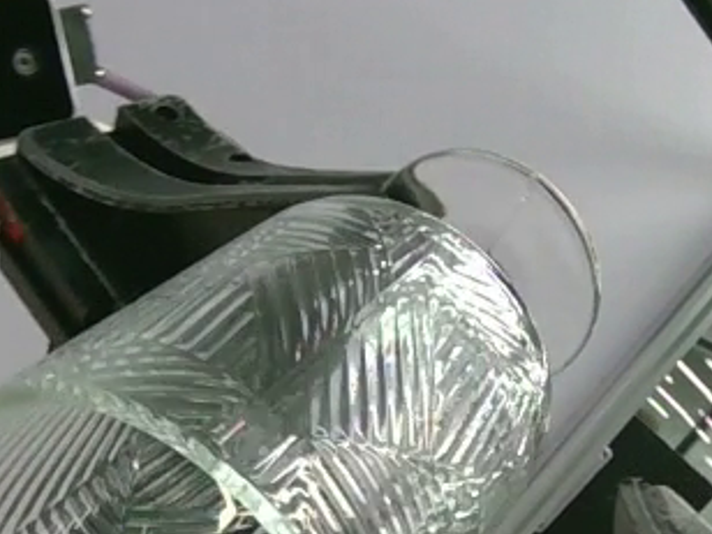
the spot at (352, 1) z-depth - 0.732 m
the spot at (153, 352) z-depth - 0.141 m
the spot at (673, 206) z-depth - 0.850 m
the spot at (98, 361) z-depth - 0.141 m
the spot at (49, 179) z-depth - 0.277 m
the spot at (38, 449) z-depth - 0.157 m
